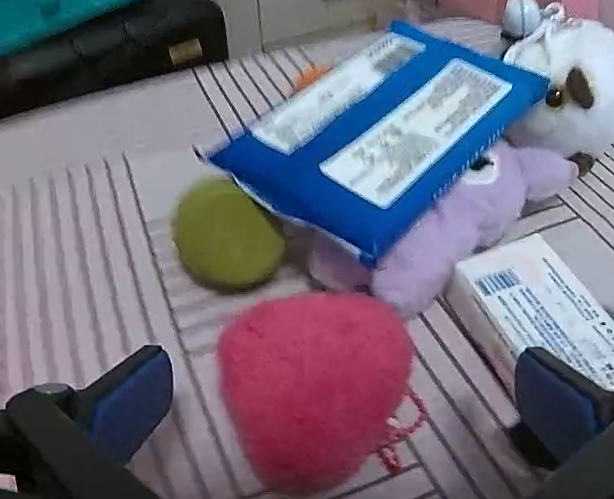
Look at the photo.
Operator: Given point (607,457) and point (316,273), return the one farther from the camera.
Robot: As for point (607,457) and point (316,273), the farther away is point (316,273).
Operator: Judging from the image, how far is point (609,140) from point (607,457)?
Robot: The distance of point (609,140) from point (607,457) is about 0.230 m.
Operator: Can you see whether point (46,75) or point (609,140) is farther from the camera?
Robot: Of point (46,75) and point (609,140), the one sitting further away is point (46,75).
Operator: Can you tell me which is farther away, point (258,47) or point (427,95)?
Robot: Of the two, point (258,47) and point (427,95), the farther is point (258,47).
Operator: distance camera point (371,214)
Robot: Relative to the camera, point (371,214) sits at a depth of 0.205 m.
